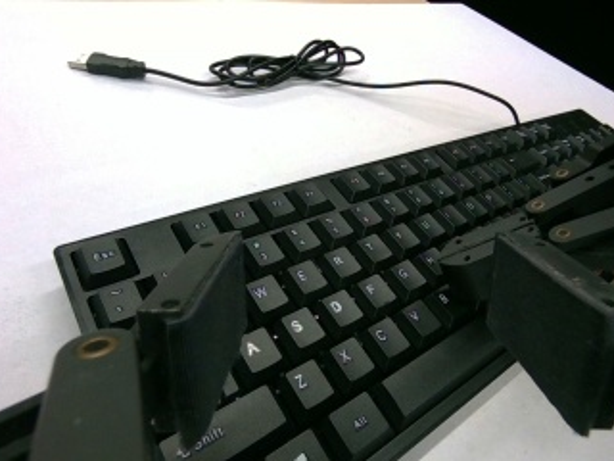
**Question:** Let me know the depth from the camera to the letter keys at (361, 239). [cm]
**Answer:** ~20.0cm.

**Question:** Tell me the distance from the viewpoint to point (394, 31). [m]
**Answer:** ~0.459m.

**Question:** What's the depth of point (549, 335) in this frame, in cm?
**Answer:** ~7.6cm.

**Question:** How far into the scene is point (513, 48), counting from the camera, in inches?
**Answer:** ~20.3in.

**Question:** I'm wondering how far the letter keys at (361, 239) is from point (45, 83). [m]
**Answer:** ~0.219m.

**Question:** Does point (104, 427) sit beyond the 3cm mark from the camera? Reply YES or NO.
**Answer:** YES.

